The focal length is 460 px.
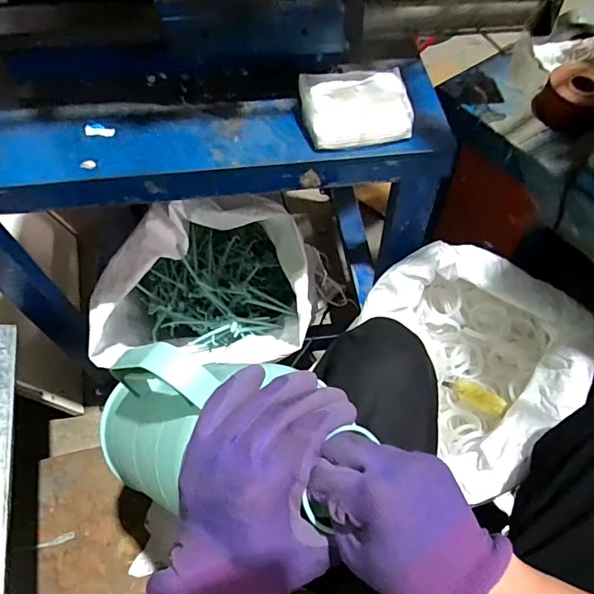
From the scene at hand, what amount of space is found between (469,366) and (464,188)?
1.073 ft

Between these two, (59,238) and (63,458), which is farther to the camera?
(59,238)

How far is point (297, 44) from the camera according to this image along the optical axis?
0.564 m

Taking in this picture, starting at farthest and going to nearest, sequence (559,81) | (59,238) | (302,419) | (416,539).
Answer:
(59,238) > (559,81) > (302,419) > (416,539)

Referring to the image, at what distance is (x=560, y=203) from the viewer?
0.664 m

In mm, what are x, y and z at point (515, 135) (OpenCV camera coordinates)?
(329, -237, 697)

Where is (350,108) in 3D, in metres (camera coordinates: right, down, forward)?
(0.066, -0.216, 0.566)

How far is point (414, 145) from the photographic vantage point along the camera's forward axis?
1.870 ft

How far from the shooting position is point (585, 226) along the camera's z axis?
0.654 m

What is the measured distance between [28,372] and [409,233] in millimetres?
854

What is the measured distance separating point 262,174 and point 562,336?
485 mm

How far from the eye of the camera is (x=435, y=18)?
2.083ft

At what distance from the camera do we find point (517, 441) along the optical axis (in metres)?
0.583

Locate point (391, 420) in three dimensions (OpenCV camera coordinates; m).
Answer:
(0.096, 0.125, 0.439)

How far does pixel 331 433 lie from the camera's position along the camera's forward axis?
0.282m

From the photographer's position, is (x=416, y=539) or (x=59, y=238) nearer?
(x=416, y=539)

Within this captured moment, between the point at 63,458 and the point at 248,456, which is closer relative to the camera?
the point at 248,456

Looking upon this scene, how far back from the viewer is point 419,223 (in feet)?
2.249

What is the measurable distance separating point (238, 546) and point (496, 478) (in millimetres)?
423

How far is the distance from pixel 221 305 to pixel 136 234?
0.625 ft

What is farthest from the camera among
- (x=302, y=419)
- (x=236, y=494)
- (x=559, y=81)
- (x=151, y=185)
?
(x=559, y=81)

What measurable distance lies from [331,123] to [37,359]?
842mm

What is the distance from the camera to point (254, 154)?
573mm
